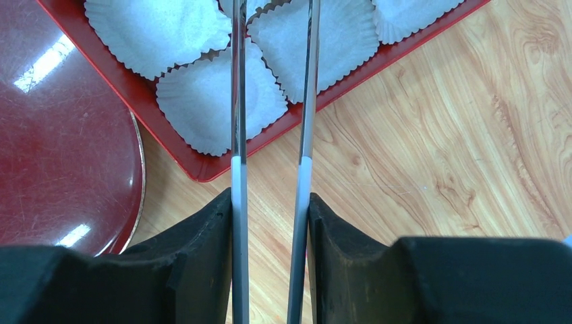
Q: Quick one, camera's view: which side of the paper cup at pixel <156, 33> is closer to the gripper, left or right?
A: right
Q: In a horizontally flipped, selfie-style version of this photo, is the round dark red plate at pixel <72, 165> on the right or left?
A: right
